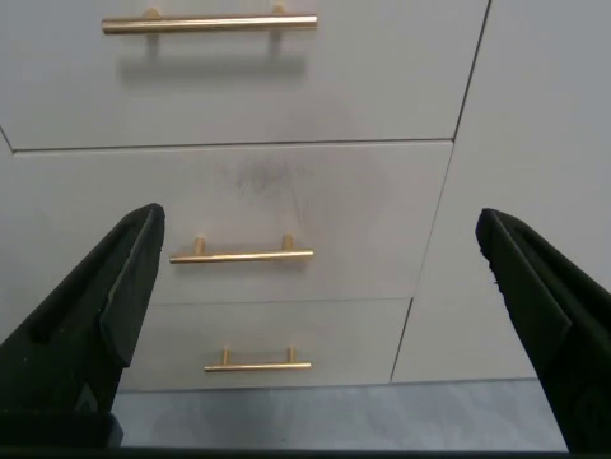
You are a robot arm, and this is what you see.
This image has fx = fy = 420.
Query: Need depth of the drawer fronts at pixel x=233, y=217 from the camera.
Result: I'd say 40.4 centimetres.
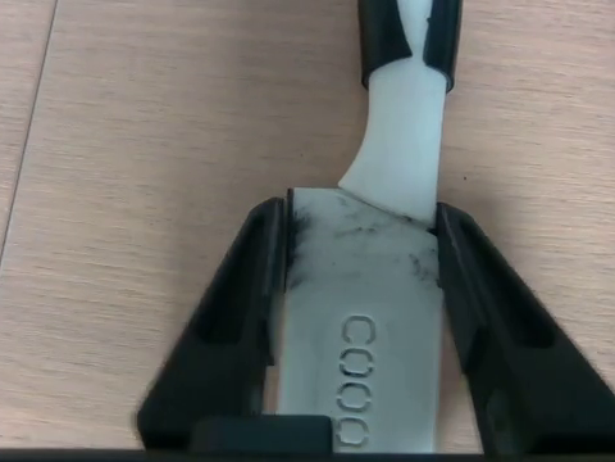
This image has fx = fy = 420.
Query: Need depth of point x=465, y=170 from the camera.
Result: I'd say 12.2 centimetres.
